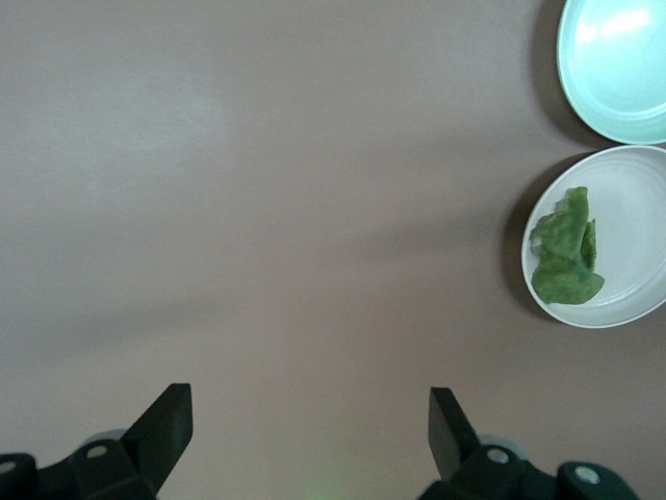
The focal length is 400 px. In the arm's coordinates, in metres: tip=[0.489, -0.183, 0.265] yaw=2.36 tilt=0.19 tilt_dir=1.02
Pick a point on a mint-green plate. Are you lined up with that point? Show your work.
Mint-green plate: at (611, 41)
Spot straight below the gripper: (314, 244)
Offset right in the picture ≈ 0.287 m
Offset up in the picture ≈ 0.191 m
Picture right, in the arm's axes = (cos(yaw), sin(yaw)) = (cos(2.36), sin(2.36)) = (-0.710, 0.704)
Picture up, in the arm's axes = (-sin(yaw), cos(yaw)) = (-0.704, -0.710)
Move = offset right * picture right + offset up * picture up = 0.287 * (-0.710, 0.704) + 0.191 * (-0.704, -0.710) = (-0.338, 0.066) m
Goal = tip + move = (0.489, -0.183) + (-0.338, 0.066) = (0.151, -0.117) m
Distance to move = sqrt((-0.338)^2 + 0.066^2) = 0.344 m
Lined up (within 0.02 m)? 0.344 >= 0.02, so no
